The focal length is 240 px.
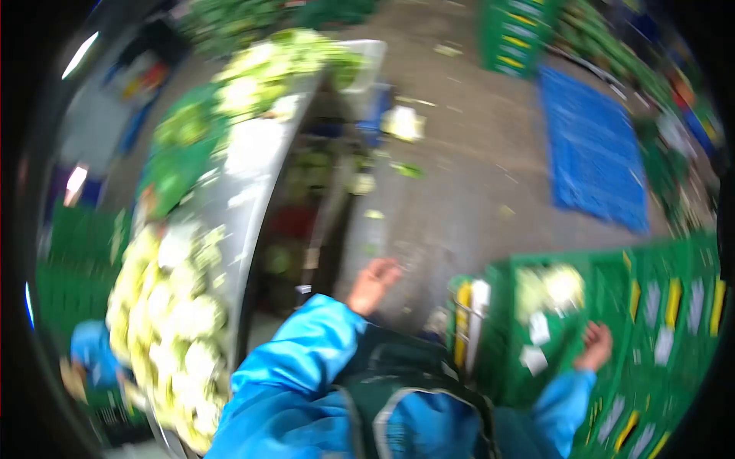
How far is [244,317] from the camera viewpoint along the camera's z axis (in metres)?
0.57

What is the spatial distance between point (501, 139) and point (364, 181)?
880 mm

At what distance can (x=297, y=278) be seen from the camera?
36.47 inches

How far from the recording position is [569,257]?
3.440 feet

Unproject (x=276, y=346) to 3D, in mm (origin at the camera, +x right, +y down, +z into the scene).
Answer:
(-160, 185, 306)

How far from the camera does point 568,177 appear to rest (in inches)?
40.03

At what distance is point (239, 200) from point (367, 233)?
838mm

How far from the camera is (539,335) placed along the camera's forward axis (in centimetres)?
51.1

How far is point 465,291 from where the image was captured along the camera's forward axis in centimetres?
64.7

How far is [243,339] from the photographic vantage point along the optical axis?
1.843 feet

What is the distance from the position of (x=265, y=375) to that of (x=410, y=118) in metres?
1.52

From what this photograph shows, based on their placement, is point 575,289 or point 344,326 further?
point 575,289

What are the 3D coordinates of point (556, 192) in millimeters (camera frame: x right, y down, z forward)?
(1002, -200, 1048)

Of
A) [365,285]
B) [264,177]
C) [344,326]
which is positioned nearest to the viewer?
[344,326]

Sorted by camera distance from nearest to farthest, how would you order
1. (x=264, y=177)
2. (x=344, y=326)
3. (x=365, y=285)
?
(x=344, y=326) < (x=365, y=285) < (x=264, y=177)

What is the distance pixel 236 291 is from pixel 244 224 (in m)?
0.19

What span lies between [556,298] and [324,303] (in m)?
0.56

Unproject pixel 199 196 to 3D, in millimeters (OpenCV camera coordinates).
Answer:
(-687, -119, 693)

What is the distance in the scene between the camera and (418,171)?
135.3cm

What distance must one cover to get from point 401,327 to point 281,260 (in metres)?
0.69

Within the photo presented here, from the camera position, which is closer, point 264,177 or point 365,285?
point 365,285

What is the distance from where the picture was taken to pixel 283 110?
26.66 inches
